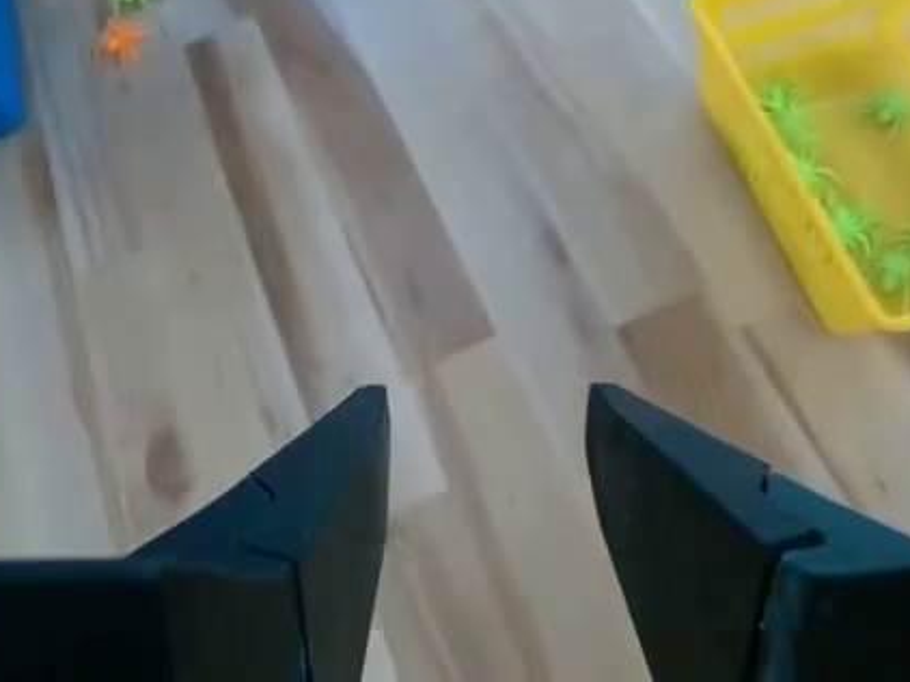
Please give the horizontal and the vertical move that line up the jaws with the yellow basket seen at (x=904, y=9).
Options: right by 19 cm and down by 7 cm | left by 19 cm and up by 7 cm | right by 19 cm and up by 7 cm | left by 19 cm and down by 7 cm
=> right by 19 cm and up by 7 cm
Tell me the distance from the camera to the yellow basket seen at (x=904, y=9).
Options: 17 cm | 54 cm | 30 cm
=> 30 cm
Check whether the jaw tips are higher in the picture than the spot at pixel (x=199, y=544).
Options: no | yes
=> yes
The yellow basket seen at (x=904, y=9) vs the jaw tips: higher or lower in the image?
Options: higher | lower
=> higher
